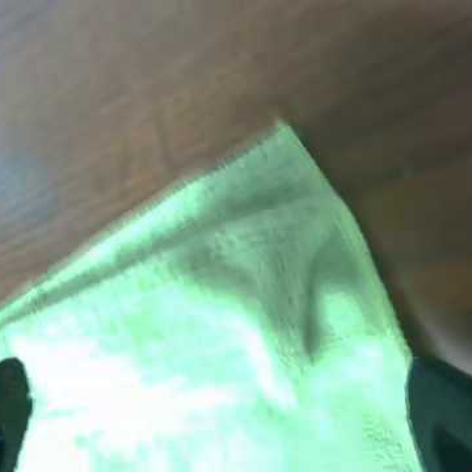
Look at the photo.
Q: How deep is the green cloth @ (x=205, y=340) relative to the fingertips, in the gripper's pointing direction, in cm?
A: It's 5 cm.
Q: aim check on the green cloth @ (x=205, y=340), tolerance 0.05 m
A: yes
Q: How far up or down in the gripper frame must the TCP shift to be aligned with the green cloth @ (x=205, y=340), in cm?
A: It's 3 cm down.
